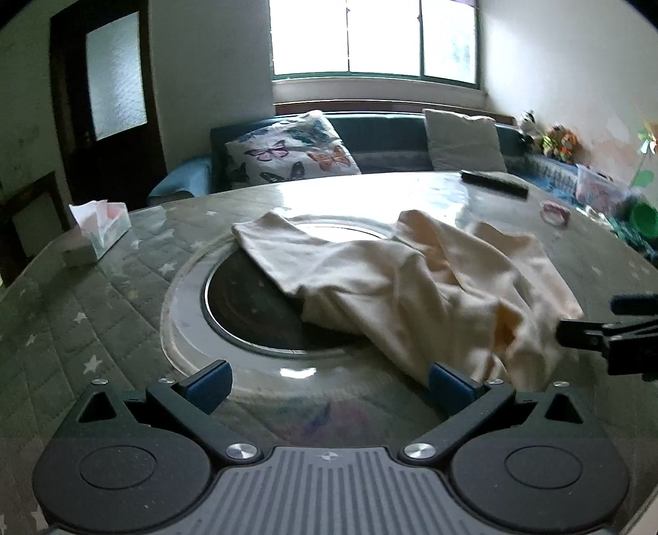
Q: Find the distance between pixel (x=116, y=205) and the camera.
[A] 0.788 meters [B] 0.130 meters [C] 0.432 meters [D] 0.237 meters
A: C
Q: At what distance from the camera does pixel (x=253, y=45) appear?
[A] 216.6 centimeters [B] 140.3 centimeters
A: B
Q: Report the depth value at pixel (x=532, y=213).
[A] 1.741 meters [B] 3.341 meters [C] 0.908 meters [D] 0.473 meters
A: D
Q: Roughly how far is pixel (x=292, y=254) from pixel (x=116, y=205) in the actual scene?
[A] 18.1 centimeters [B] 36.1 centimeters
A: B
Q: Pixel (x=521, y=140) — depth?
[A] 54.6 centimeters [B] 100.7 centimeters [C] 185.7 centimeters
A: C
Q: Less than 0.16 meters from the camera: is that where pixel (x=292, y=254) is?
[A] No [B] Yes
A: A
